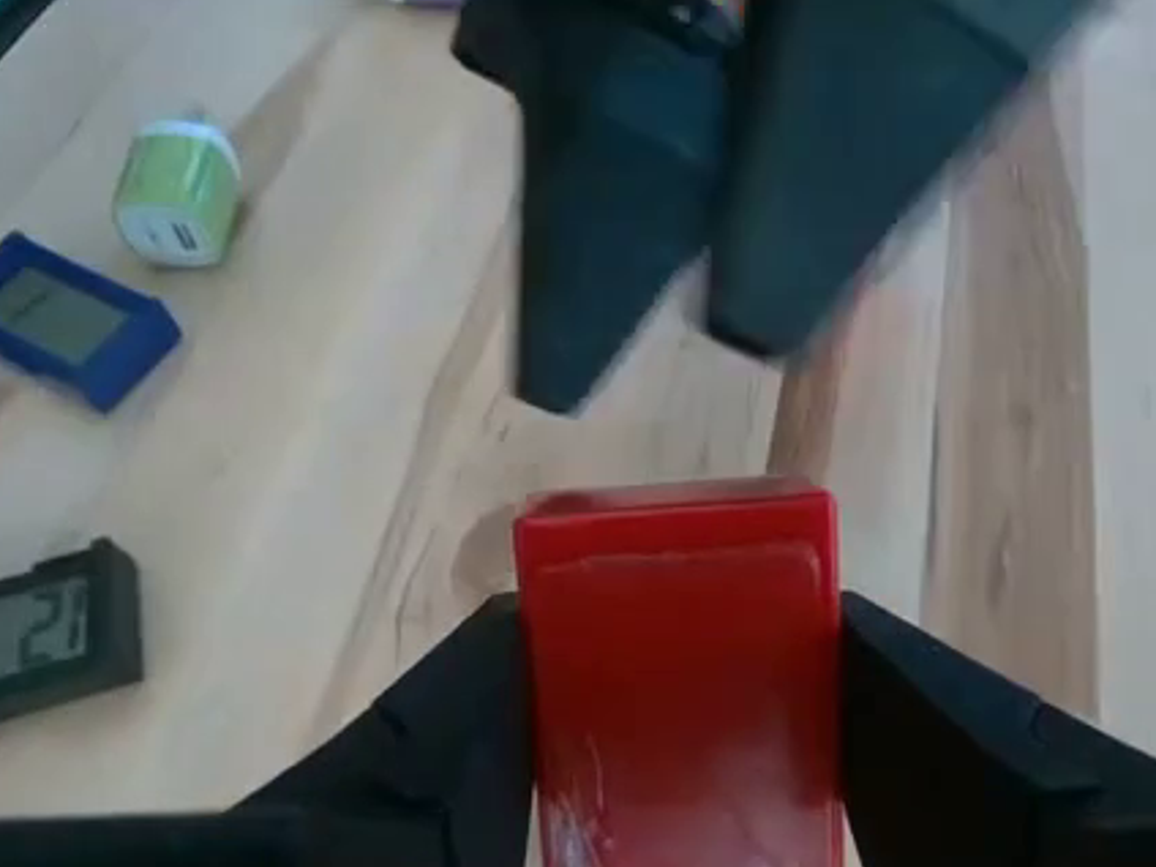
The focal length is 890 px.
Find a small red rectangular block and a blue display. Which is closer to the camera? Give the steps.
Small red rectangular block: pixel (680, 582), depth ≈ 9.4 cm
Blue display: pixel (74, 325), depth ≈ 25.9 cm
Compare the depths: 9.4 < 25.9
Answer: small red rectangular block
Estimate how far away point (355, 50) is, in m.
0.340
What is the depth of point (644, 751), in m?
0.095
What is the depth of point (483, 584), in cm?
23.0
